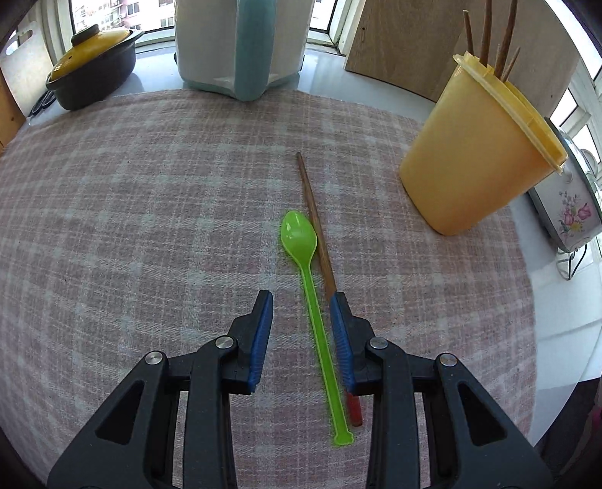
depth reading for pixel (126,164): 7 in.
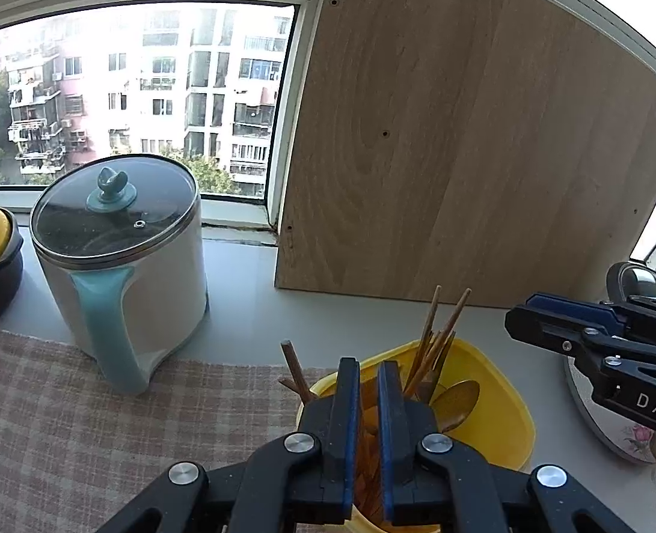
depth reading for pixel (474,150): 15 in.
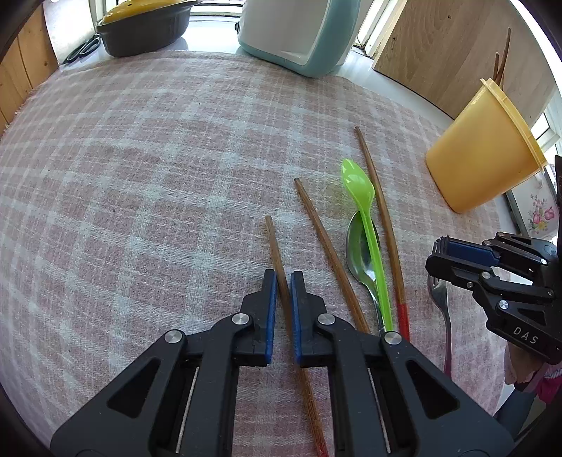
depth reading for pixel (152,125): 6 in.
